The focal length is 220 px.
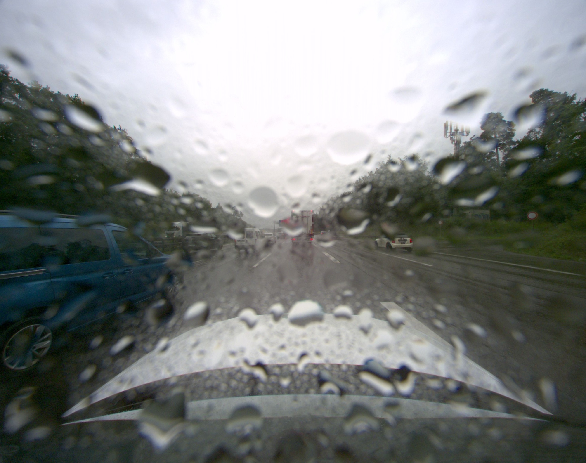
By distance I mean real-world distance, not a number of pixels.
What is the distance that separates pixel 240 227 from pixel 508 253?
17.9 m

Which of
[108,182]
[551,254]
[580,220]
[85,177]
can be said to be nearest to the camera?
[551,254]

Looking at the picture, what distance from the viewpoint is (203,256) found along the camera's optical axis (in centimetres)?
1605

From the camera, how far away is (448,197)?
151ft

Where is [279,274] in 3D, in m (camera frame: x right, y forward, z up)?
(-0.64, 7.83, -1.55)

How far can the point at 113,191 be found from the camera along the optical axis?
1913 inches

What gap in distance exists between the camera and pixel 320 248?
2531cm

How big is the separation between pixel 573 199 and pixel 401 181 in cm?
2833

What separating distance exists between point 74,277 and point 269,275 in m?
5.25

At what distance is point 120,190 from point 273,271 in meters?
60.1

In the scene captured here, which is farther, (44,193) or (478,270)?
(44,193)

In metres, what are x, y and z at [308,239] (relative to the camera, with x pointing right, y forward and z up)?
(1.26, 25.47, -1.03)

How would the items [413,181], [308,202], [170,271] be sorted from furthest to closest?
[413,181], [308,202], [170,271]

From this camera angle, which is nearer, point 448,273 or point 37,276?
point 37,276

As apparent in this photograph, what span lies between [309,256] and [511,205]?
36214 mm

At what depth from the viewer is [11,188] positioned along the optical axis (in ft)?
115

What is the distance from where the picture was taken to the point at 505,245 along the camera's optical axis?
16223 mm

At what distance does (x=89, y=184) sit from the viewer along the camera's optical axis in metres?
46.0

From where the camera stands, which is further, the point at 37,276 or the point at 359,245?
the point at 359,245

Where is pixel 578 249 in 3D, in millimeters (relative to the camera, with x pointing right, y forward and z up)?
(14159, 11031, -975)

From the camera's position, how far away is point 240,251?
650 inches

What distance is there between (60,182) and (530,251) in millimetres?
60181

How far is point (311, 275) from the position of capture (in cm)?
2503
